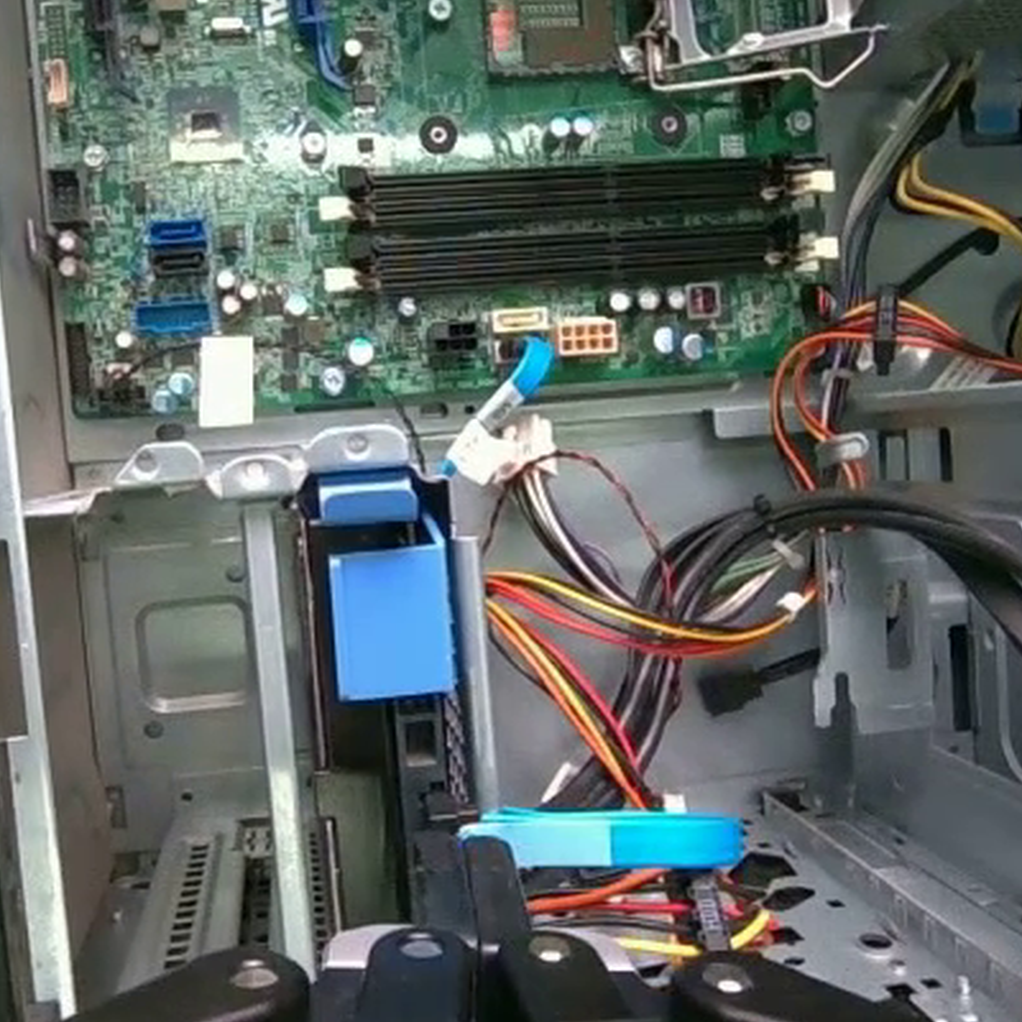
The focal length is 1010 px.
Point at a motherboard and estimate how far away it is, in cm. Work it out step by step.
Location: (364, 149)
Edge pixels: (47, 150), (813, 107)
Size in the image = sqrt((813 - 47)**2 + (150 - 107)**2) = 767 px
True size ~ 24.5 cm
Depth = focal length * true size / size in the image = 1010 * 24.5 / 767 = 32.3 cm
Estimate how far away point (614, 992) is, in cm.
9.9
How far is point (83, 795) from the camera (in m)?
0.29
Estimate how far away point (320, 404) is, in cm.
32.1
